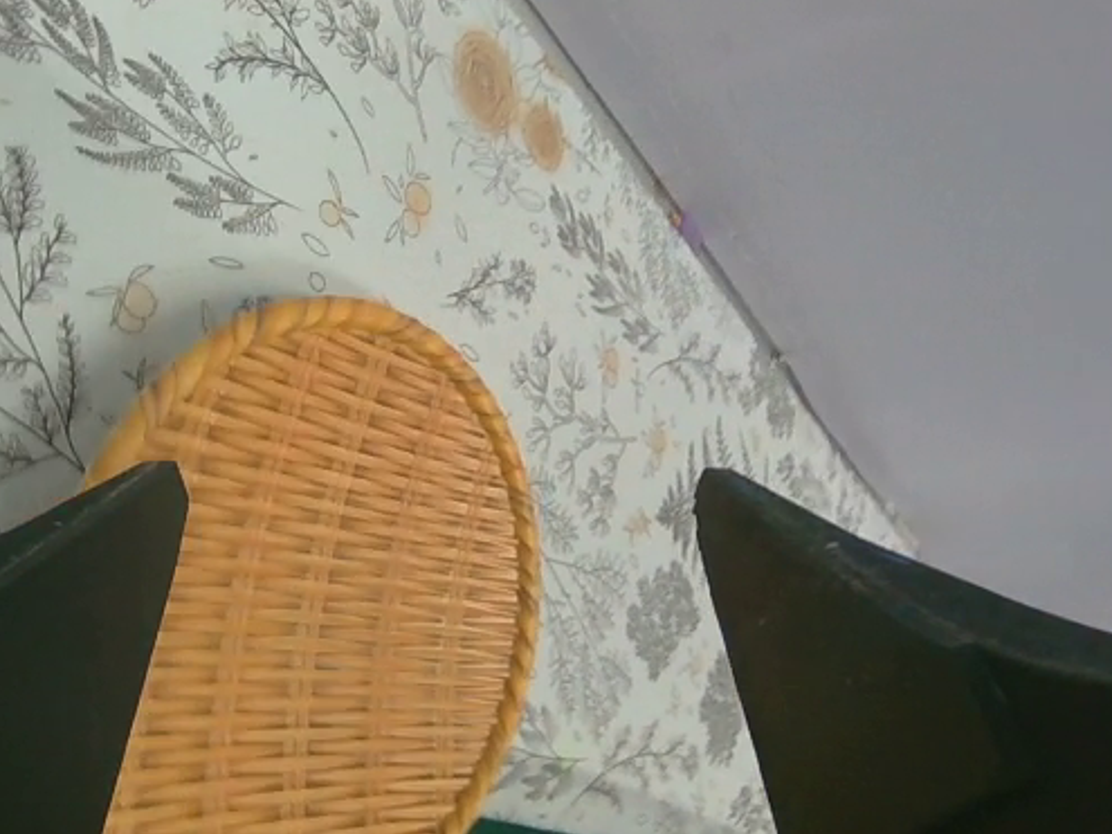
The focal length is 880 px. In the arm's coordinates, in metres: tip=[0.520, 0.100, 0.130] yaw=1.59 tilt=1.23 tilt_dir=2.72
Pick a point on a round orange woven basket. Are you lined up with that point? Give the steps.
Round orange woven basket: at (331, 709)
Where the gripper would land if it went straight down: (108, 488)
Gap right in the image ≈ 0.067 m
Gap up in the image ≈ -0.062 m
Image right, in the arm's axes = (cos(yaw), sin(yaw)) = (cos(1.59), sin(1.59)) = (-0.019, 1.000)
Image up, in the arm's axes = (-sin(yaw), cos(yaw)) = (-1.000, -0.019)
Move = gap right × image right + gap up × image up = 0.067 × (-0.019, 1.000) + (-0.062) × (-1.000, -0.019) = (0.061, 0.068) m
Target = tip + move = (0.520, 0.100) + (0.061, 0.068) = (0.581, 0.168) m
Distance to move = √(0.061² + 0.068²) = 0.091 m
Lined up (within 0.02 m)? 0.091 ≥ 0.02, so no
